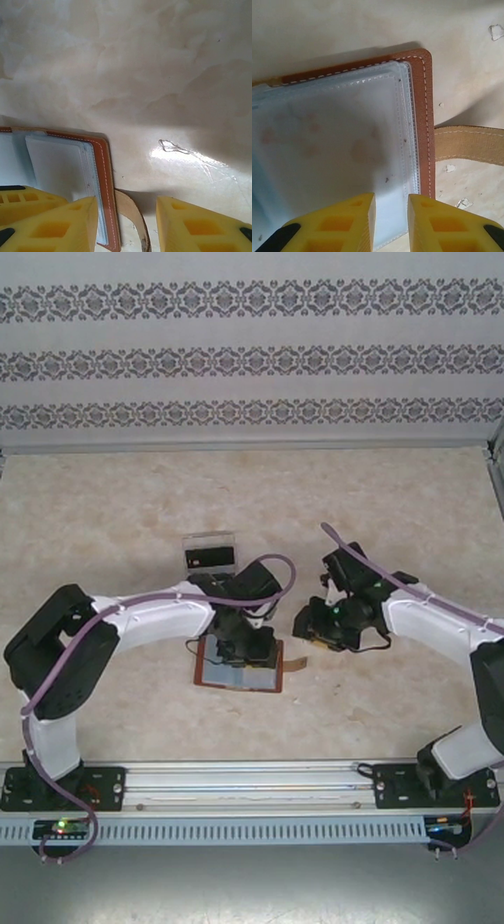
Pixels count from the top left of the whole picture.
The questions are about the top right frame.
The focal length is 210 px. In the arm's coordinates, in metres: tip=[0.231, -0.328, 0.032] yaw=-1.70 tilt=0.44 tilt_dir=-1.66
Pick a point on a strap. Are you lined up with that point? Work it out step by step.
Strap: at (482, 147)
Where the gripper would land: (385, 192)
Gap right in the picture ~ 0.053 m
Gap up in the picture ~ 0.016 m
Picture right, in the arm's axes = (cos(yaw), sin(yaw)) = (cos(-1.70), sin(-1.70)) = (-0.129, -0.992)
Picture up, in the arm's axes = (-sin(yaw), cos(yaw)) = (0.992, -0.129)
Move = gap right * picture right + gap up * picture up = 0.053 * (-0.129, -0.992) + 0.016 * (0.992, -0.129) = (0.009, -0.055) m
Goal = tip + move = (0.231, -0.328) + (0.009, -0.055) = (0.240, -0.383) m
Distance to move = sqrt(0.009**2 + (-0.055)**2) = 0.056 m
Lined up (within 0.02 m)? 0.056 >= 0.02, so no
